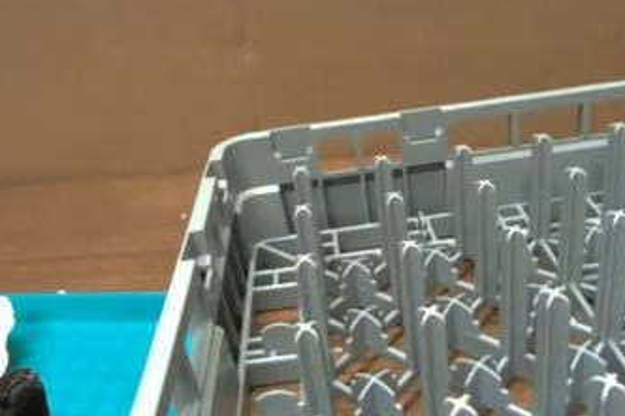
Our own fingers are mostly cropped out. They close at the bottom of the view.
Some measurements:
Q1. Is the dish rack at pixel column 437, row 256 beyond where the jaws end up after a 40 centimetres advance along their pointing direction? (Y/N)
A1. N

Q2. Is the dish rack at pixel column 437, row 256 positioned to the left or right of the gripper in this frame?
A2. right

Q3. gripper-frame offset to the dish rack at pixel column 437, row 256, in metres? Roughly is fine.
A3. 0.06 metres to the right, 0.14 metres down, 0.26 metres forward

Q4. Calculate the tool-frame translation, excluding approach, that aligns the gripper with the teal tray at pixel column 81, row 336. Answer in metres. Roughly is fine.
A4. 0.18 metres to the left, 0.20 metres down

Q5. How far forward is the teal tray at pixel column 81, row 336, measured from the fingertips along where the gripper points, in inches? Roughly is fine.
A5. ~10 inches

